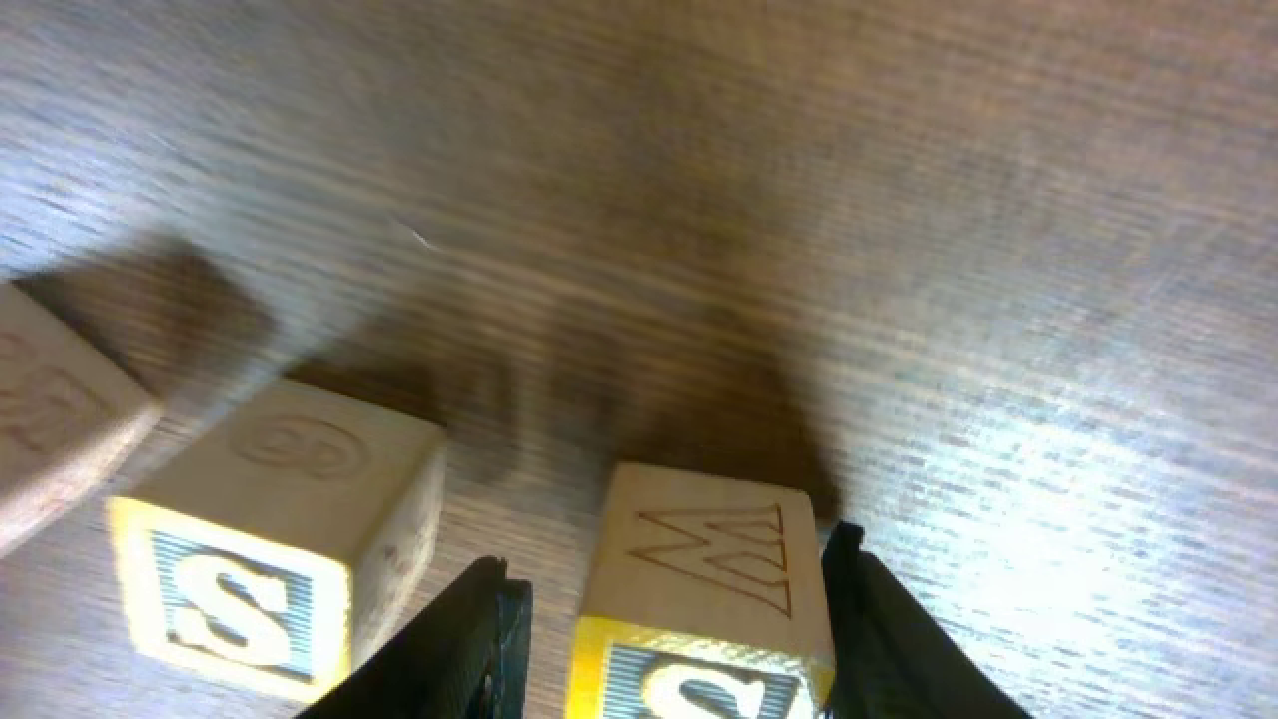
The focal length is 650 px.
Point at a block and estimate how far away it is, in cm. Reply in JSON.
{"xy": [703, 646], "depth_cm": 7.1}
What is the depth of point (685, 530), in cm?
8.5
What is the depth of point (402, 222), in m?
0.090
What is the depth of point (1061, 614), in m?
0.103
